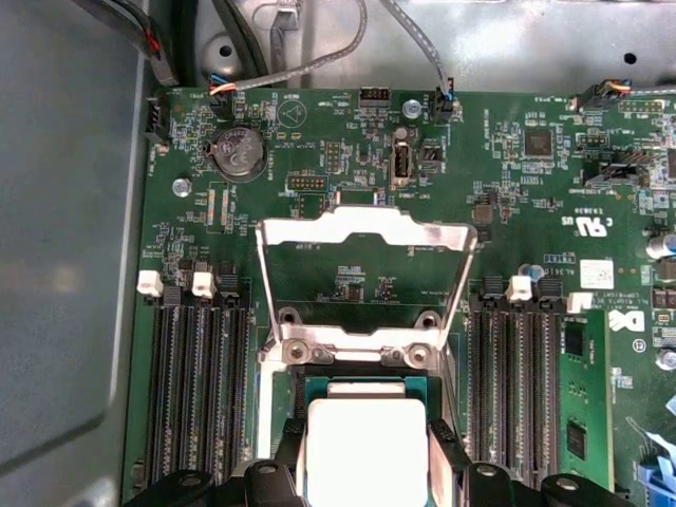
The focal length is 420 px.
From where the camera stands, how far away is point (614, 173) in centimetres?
16.1

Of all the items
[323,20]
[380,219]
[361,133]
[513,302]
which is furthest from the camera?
[323,20]

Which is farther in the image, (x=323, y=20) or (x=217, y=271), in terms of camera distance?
(x=323, y=20)

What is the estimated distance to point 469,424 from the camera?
0.521 feet

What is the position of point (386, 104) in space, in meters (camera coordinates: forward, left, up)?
(0.172, -0.020, 0.064)

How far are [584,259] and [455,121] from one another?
0.076m

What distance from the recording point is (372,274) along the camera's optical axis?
168 millimetres

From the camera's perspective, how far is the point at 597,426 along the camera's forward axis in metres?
0.133

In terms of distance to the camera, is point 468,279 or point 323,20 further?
point 323,20

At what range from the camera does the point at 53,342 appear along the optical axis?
12.6 centimetres

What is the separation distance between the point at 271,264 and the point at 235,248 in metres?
0.017

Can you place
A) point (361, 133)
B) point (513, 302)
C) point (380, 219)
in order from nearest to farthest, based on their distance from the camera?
point (380, 219), point (513, 302), point (361, 133)

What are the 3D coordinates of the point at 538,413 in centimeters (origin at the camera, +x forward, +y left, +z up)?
(15.7, -7.5, -5.9)

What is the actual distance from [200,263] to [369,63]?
11.7cm

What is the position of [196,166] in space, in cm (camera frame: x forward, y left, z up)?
(17.4, 5.9, 3.9)

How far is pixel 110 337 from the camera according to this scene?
0.157 metres

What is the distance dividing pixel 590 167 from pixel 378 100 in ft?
0.299

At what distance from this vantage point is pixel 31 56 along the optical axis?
115mm

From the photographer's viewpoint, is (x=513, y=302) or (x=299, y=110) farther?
(x=299, y=110)

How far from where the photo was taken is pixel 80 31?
0.443 feet

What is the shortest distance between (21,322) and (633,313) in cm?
21.0

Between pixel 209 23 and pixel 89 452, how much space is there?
18.9 centimetres

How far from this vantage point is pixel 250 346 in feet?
0.541
